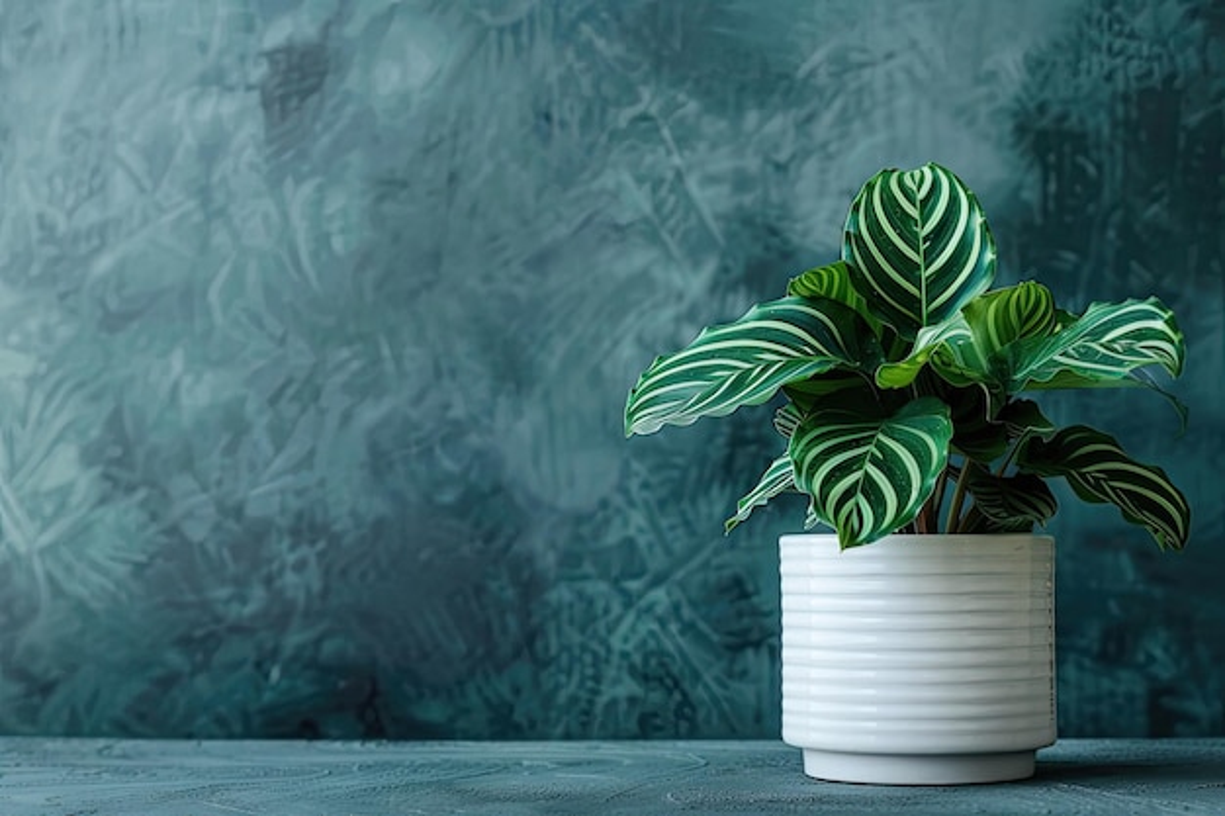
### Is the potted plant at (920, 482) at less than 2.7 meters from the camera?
Yes.

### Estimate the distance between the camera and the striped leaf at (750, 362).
Approx. 1.2 meters.

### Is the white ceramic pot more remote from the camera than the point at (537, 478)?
No.

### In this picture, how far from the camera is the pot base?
Approx. 1.3 meters.

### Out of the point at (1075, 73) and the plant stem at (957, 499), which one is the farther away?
The point at (1075, 73).

